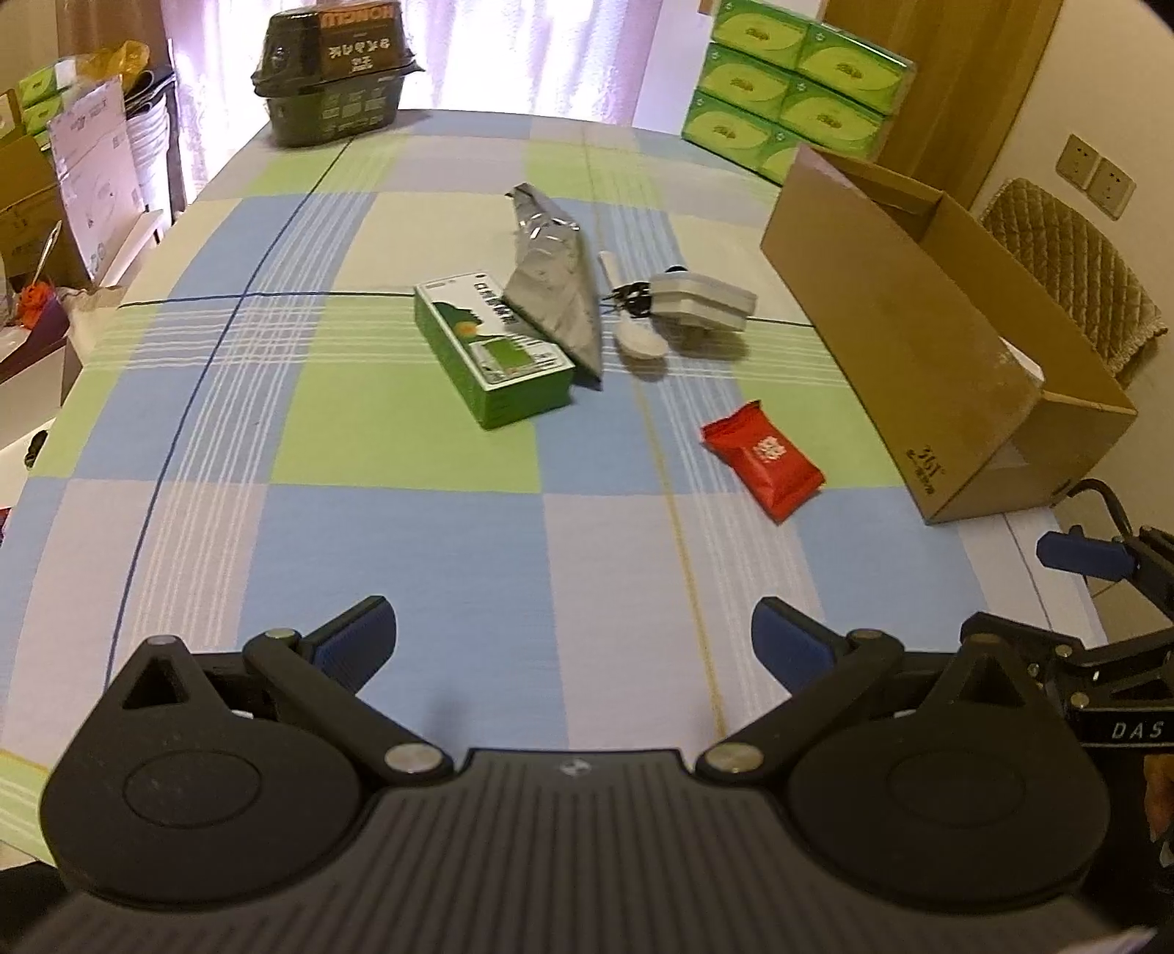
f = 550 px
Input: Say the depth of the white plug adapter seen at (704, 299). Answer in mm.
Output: 340 millimeters.
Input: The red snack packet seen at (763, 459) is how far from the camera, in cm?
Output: 30.2 centimeters.
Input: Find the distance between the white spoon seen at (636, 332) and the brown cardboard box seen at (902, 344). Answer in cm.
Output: 19.2 centimeters.
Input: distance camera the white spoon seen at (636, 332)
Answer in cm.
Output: 36.4 centimeters.
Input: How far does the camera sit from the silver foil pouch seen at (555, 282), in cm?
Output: 32.1 centimeters.
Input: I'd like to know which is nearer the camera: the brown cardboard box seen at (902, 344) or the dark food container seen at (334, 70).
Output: The brown cardboard box.
